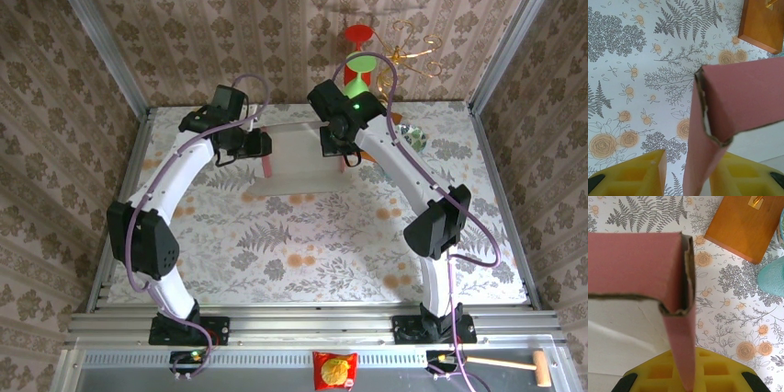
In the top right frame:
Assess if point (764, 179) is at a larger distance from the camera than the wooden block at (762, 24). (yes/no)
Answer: no
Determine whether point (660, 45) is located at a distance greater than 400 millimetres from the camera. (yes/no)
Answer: no
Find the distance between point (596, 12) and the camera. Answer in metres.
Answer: About 0.262 metres.
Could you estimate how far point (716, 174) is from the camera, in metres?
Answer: Roughly 0.069 metres from the viewpoint.
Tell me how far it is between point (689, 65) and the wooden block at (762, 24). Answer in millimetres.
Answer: Roughly 211 millimetres.
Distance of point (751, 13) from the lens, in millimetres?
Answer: Roughly 361 millimetres from the viewpoint.
